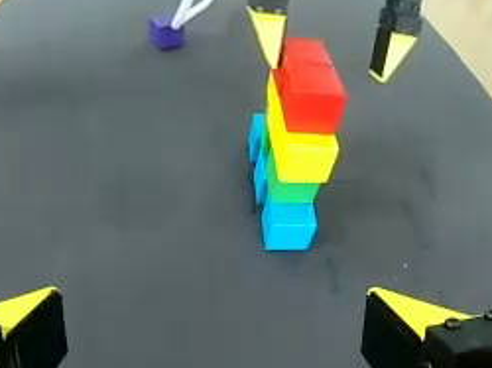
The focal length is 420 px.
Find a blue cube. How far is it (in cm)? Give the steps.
Pixel: (288, 223)
Opposite edges: (262, 225), (315, 225)
Size in the image = 315 - 262 = 53 px
True size ≈ 3.5 cm
Distance from the camera = focal length × true size / size in the image = 420 × 3.5 / 53 = 27.7 cm
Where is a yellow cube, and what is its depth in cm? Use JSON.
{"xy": [306, 158], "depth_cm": 24.0}
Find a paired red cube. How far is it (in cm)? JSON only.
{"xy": [309, 89], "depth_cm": 22.6}
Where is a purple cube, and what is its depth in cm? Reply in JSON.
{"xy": [166, 36], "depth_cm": 45.0}
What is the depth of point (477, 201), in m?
0.337
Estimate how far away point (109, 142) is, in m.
0.343
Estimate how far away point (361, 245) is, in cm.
29.5
